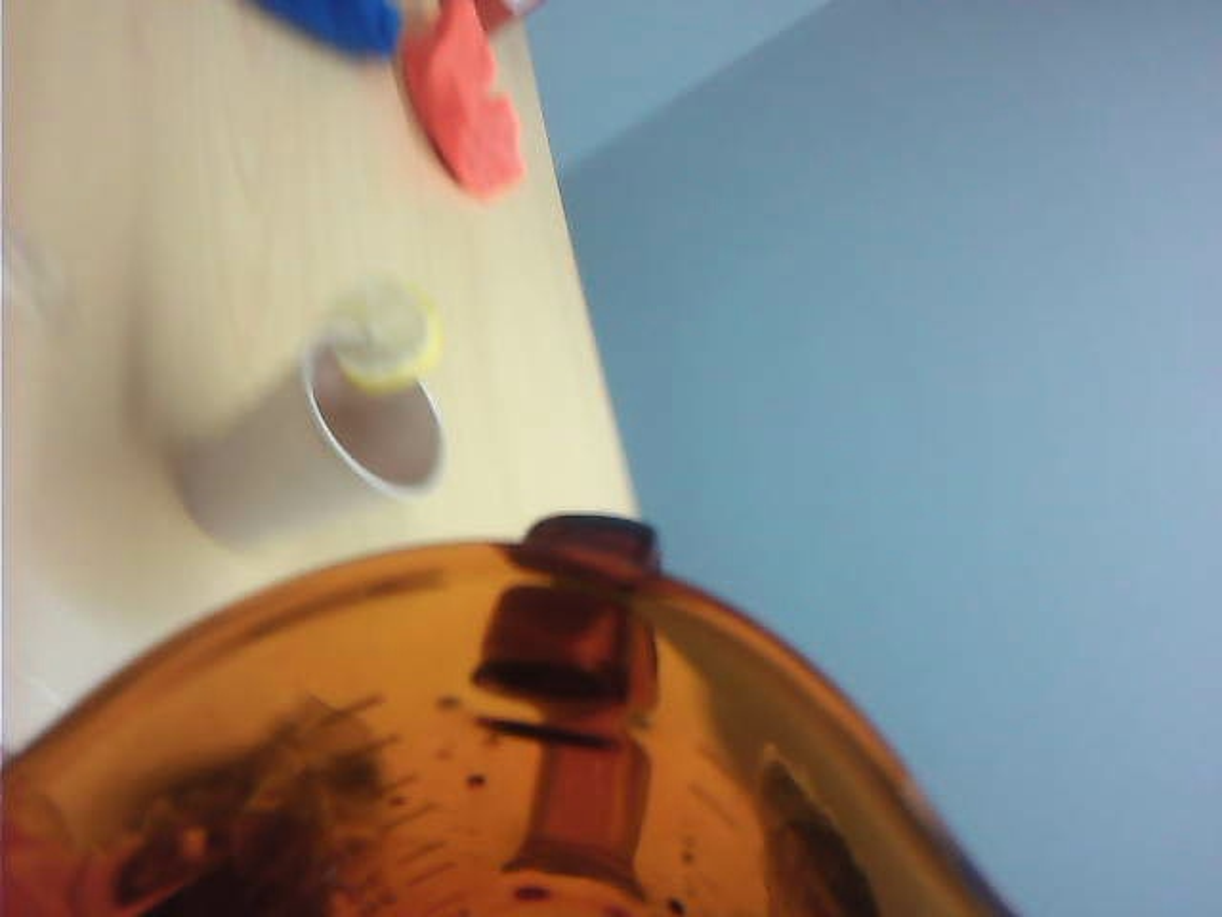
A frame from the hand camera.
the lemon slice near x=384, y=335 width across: 4.5 cm.
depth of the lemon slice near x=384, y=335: 36.9 cm.
